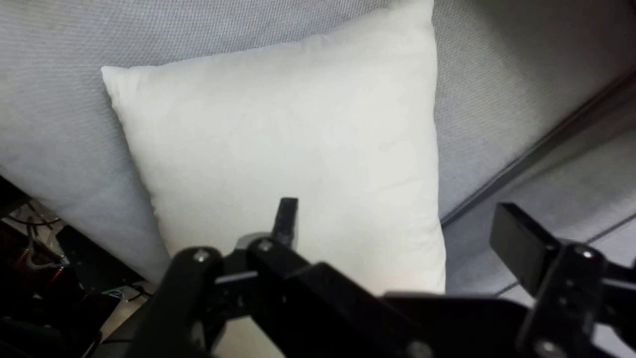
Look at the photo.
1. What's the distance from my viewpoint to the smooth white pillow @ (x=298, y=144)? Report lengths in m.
0.263 m from the camera.
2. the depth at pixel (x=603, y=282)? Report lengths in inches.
Somewhere near 3.7 in.
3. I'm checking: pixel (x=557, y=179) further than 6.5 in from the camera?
yes
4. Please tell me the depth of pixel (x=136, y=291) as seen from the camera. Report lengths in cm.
Depth: 87.7 cm.
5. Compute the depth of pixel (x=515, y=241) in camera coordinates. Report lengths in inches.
Around 5.5 in.
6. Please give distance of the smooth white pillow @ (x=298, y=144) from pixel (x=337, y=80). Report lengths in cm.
That's roughly 5.6 cm.
